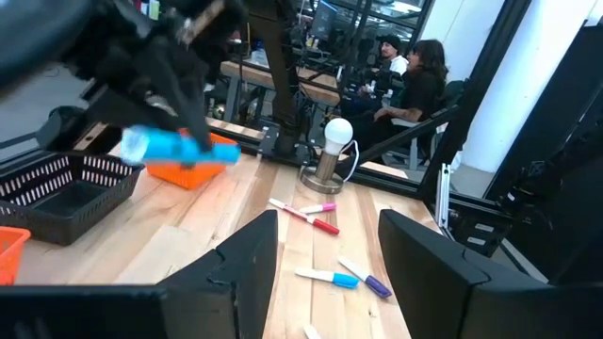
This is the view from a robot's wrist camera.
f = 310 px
[INFO] distance from camera to pixel (426, 25) (millimetres): 3834
[INFO] distance from camera to pixel (298, 266) (millimetres): 427
[INFO] distance from camera to pixel (397, 272) (millimetres): 92
[INFO] distance from camera to pixel (223, 89) (millimetres): 2714
[INFO] distance from camera to pixel (136, 46) (millimetres): 214
[INFO] distance from camera to pixel (21, 137) (millimetres): 2120
